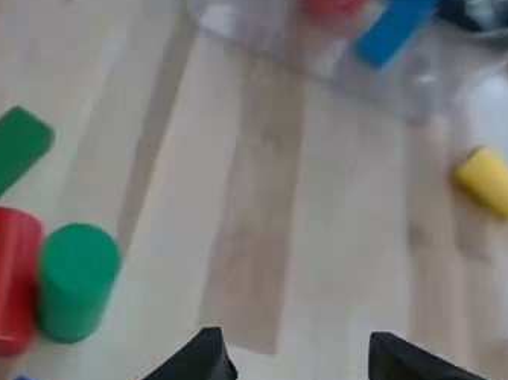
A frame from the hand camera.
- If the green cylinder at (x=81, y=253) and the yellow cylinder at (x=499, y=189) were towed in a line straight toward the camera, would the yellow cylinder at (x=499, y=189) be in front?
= no
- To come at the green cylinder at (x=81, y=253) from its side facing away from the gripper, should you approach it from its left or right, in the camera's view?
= left
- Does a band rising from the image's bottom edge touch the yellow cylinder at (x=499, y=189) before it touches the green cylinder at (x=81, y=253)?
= no
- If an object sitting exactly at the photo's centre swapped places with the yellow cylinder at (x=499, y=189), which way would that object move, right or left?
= right
